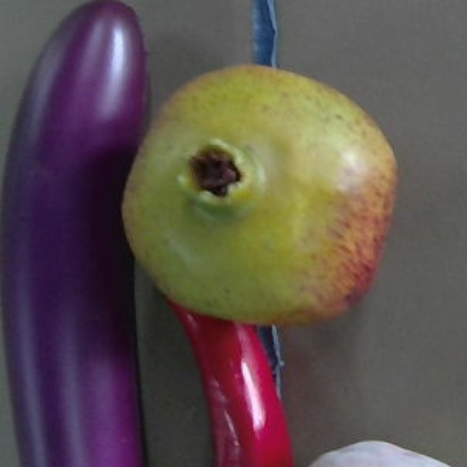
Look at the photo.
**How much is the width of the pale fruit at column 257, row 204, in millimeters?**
70 millimeters

